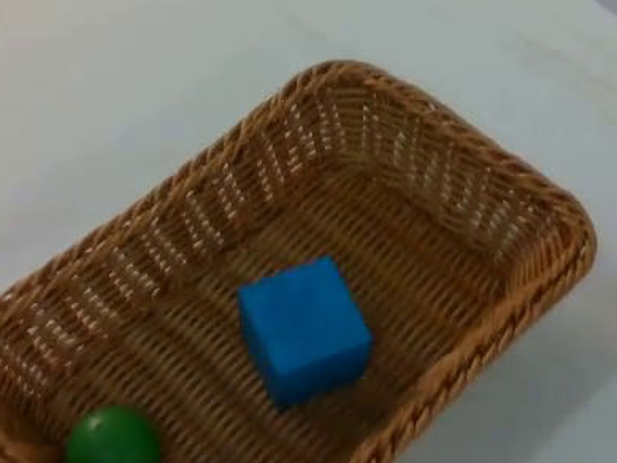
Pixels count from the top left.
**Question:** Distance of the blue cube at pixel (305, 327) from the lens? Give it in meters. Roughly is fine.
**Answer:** about 0.48m

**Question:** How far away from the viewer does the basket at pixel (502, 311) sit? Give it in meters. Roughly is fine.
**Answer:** about 0.47m

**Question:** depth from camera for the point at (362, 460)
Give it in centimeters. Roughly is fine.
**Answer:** about 42cm

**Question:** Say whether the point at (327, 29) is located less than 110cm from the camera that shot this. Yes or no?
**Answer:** yes

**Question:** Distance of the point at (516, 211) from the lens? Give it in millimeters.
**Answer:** about 523mm

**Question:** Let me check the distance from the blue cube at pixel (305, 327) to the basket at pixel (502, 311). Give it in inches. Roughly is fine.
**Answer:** about 4in

